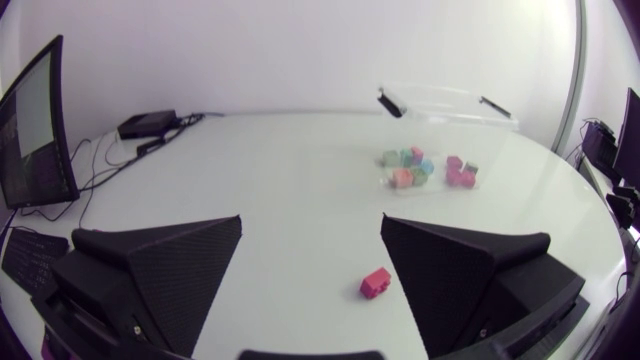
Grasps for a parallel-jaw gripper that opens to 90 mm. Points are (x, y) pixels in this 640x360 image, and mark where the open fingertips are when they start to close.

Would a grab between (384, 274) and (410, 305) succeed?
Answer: No

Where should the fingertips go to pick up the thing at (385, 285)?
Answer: [[364, 275], [384, 299]]

